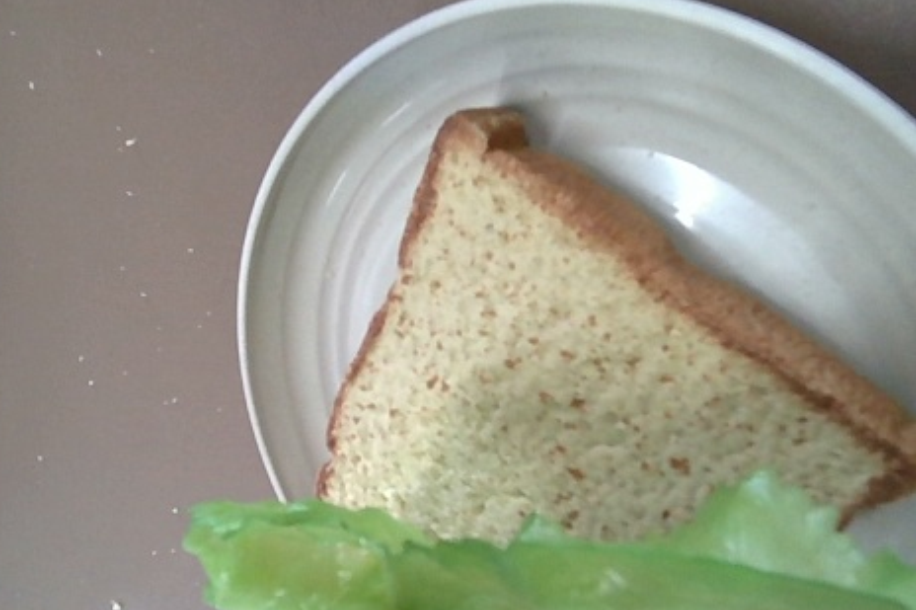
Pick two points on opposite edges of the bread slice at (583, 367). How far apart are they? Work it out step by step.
True size ≈ 11.7 cm
Opposite edges: (389, 292), (910, 493)
Size in pixels = √((910 − 389)² + (493 − 292)²) = 558 px
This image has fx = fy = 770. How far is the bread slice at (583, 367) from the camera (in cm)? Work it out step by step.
Distance = focal length × true size ÷ size in pixels = 770 × 11.7 ÷ 558 = 16.1 cm
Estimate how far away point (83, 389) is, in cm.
35.8
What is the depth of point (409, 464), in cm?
20.9
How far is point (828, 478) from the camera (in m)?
0.144
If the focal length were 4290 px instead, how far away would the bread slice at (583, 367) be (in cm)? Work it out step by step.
Distance = focal length × true size ÷ size in pixels = 4290 × 11.7 ÷ 558 = 90.0 cm
